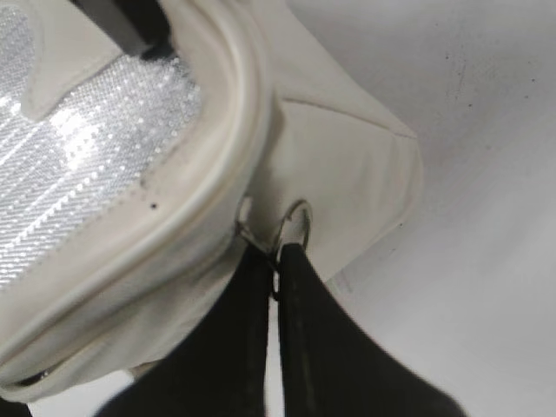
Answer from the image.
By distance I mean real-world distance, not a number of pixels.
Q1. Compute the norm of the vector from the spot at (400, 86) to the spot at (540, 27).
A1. ~7.2 cm

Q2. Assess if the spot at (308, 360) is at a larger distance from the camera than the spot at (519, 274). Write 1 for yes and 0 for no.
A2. 0

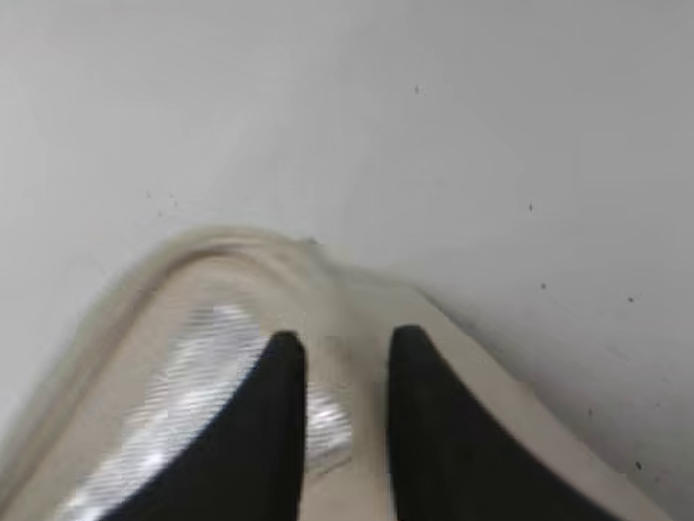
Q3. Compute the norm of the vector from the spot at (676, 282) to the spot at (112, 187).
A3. ~27.2 cm

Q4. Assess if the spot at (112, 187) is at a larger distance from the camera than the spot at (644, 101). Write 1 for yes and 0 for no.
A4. 1

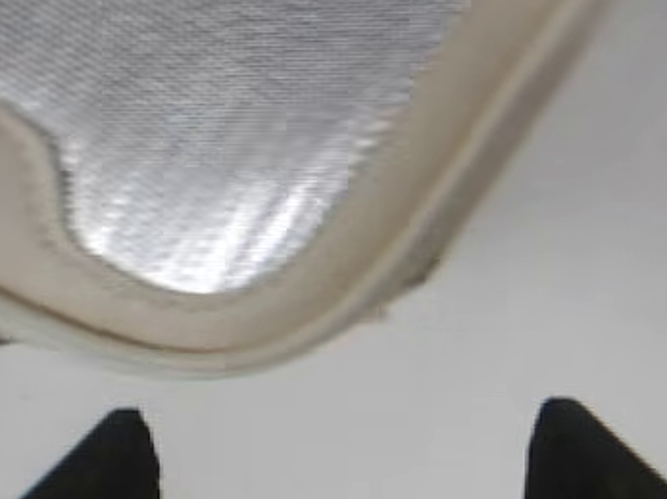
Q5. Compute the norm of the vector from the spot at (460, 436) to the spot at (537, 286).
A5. ~5.3 cm

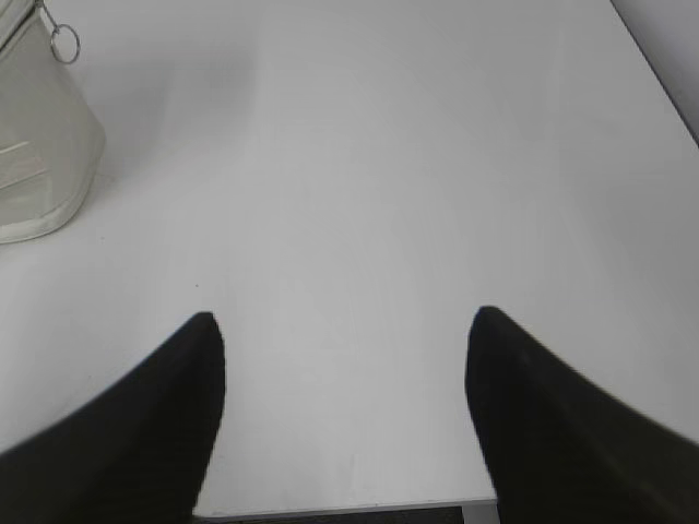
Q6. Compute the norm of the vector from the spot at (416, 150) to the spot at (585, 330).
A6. ~21.2 cm

